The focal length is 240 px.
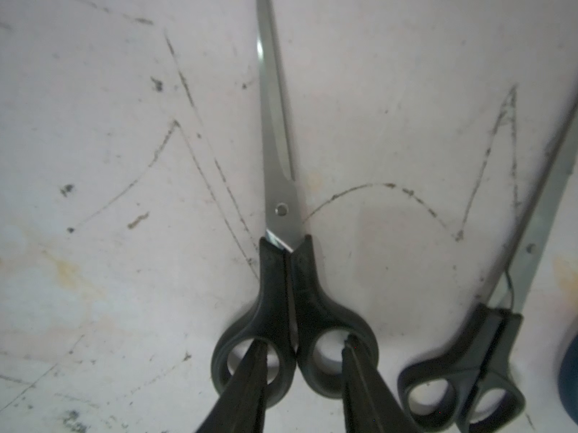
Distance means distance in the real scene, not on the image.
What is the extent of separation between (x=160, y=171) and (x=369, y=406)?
92 mm

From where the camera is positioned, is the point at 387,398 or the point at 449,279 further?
the point at 449,279

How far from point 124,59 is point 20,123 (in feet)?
0.128

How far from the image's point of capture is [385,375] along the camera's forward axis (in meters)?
0.105

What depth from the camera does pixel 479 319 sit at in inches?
3.60

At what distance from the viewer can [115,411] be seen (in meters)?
0.111

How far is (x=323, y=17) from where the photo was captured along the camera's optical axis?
71 millimetres

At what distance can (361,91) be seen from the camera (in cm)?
7.6

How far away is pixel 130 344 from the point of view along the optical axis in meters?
0.102

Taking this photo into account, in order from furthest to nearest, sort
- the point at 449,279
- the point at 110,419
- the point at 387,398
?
the point at 110,419, the point at 449,279, the point at 387,398

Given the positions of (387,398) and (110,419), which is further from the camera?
(110,419)

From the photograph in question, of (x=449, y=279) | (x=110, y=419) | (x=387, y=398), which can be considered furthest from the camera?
(x=110, y=419)

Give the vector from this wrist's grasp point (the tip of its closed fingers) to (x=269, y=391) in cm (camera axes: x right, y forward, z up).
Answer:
(-1.3, 0.3, -1.6)

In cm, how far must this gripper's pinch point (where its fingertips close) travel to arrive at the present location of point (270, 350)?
1.3

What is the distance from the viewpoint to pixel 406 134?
0.079 metres

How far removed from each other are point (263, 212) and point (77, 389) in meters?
0.108

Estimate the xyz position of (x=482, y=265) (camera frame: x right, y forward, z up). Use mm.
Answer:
(75, 90, -18)

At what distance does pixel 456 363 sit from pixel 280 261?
0.271 feet

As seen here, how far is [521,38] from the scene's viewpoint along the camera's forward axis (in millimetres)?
71

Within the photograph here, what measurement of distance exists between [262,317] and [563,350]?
131 mm

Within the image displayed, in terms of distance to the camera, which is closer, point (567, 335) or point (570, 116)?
point (570, 116)

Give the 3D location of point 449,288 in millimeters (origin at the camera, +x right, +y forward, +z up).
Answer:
(64, 93, -27)

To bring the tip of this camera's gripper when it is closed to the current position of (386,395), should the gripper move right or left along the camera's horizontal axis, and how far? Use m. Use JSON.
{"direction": "right", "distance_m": 0.022}

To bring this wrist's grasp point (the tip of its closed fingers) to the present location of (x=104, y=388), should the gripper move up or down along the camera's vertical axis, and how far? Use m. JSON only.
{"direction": "down", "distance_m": 0.018}

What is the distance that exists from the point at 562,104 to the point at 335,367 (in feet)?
0.398

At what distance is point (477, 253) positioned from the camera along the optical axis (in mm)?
89

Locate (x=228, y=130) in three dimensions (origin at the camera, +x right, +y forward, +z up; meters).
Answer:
(-0.019, 0.080, 0.026)
